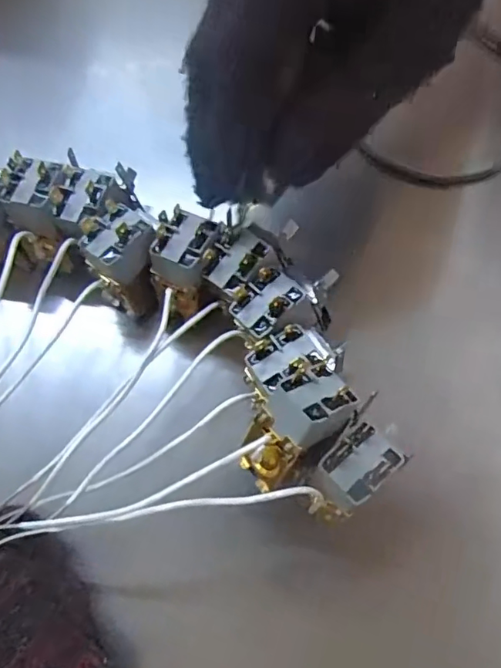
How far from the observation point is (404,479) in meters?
0.443

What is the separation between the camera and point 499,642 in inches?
14.74

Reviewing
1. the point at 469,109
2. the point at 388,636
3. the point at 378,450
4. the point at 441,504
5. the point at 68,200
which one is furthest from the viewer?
the point at 441,504

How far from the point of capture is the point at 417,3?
0.654ft

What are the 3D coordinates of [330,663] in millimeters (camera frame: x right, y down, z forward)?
(55, 226, 367)

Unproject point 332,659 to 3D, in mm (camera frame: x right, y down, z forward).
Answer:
(57, 225, 369)

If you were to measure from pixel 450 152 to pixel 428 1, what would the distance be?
0.580 feet

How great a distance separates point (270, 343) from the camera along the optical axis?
0.230m

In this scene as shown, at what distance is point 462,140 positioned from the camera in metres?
0.355

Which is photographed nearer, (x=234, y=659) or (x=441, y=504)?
(x=234, y=659)

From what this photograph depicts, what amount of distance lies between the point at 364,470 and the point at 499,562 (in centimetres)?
27.2

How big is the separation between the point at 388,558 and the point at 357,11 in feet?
1.225

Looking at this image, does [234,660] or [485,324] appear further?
[485,324]

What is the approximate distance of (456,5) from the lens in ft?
0.652

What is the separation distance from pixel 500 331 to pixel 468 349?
29 millimetres

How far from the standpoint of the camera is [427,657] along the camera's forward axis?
0.372 meters

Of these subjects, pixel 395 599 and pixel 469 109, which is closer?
pixel 469 109

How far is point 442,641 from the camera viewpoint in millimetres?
378

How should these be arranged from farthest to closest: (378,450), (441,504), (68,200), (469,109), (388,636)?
1. (441,504)
2. (388,636)
3. (469,109)
4. (68,200)
5. (378,450)

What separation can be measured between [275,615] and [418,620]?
4.12 inches

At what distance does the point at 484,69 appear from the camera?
0.324 m

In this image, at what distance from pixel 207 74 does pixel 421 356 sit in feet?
1.021

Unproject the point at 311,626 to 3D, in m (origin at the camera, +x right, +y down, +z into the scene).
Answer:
(0.044, 0.209, 0.383)
